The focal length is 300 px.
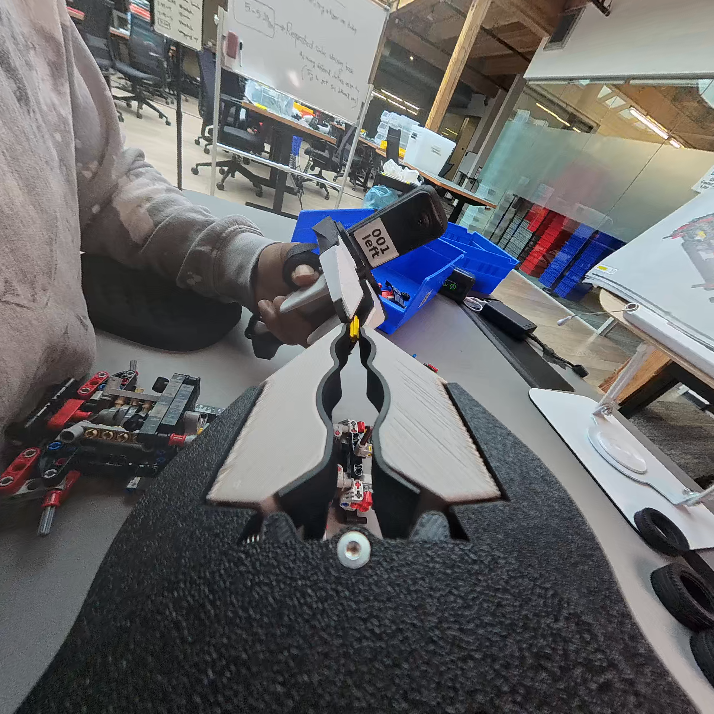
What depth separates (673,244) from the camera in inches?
14.88

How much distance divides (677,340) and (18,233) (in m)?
0.545

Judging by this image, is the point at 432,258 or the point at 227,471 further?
the point at 432,258

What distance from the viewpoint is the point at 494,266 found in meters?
0.732

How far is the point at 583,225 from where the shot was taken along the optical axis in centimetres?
414.4

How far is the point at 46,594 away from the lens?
146mm

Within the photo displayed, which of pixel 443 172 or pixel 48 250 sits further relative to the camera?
pixel 443 172

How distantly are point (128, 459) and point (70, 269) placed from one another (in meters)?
0.141

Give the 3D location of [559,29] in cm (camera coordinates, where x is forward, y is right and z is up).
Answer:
(442.4, 298.5, 484.1)

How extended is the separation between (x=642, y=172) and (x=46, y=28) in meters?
5.065

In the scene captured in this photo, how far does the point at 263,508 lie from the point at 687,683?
35.7 cm

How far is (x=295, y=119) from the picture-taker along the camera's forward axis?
9.278 ft

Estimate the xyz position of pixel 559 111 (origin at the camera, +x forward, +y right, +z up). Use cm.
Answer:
(441.7, 298.6, 361.6)

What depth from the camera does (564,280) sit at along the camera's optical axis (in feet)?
14.467

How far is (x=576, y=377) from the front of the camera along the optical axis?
22.59 inches

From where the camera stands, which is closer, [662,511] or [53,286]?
[53,286]

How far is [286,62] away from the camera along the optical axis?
6.111ft

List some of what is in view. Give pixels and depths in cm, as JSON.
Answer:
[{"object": "white stand", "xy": [631, 372], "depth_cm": 41.1}, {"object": "partly built Lego model", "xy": [112, 421], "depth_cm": 18.8}]
